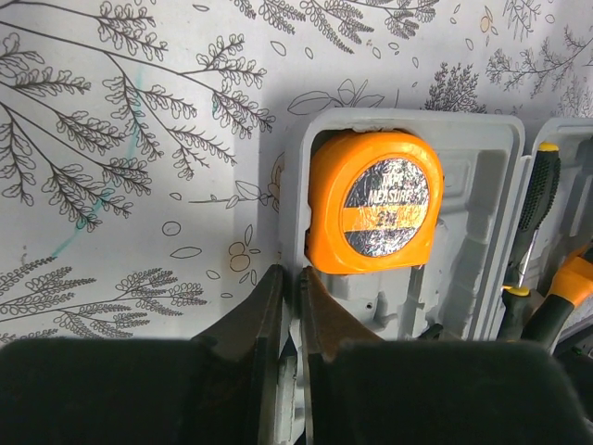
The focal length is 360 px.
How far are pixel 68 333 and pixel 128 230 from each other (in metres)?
0.040

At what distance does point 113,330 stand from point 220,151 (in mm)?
74

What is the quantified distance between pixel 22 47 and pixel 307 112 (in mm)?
90

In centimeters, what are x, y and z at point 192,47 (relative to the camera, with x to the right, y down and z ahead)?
(-3.3, -5.7, 11.3)

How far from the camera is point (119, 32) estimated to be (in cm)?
10.1

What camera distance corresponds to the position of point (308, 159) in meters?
0.122

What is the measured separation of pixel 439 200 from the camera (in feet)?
0.487

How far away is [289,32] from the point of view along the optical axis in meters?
0.128

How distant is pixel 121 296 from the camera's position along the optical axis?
12.4 cm

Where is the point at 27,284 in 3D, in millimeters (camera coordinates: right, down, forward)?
(-82, 17, 108)

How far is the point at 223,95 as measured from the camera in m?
0.122

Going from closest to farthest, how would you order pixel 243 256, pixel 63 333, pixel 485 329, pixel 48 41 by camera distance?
pixel 48 41 < pixel 63 333 < pixel 243 256 < pixel 485 329

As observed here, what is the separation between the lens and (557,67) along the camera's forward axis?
0.231 m

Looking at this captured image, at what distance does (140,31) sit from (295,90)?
0.055 meters

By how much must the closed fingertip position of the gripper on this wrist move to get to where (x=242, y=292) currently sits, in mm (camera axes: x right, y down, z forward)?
(-20, 9, 2)

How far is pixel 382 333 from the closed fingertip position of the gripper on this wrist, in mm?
65

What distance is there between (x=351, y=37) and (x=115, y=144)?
0.098 meters

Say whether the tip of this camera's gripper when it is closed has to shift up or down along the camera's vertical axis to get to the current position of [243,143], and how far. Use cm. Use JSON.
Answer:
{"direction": "up", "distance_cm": 4.9}

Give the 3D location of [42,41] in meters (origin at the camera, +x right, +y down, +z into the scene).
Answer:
(-0.067, -0.048, 0.093)

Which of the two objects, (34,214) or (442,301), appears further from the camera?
(442,301)

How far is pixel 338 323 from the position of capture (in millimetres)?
86

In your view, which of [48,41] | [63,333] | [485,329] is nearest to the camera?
[48,41]

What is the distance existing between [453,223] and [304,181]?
0.346ft

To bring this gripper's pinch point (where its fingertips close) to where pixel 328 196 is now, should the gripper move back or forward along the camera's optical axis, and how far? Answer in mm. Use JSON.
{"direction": "back", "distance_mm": 25}

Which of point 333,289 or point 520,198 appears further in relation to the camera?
point 520,198

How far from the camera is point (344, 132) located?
136mm

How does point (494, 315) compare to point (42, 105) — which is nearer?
point (42, 105)
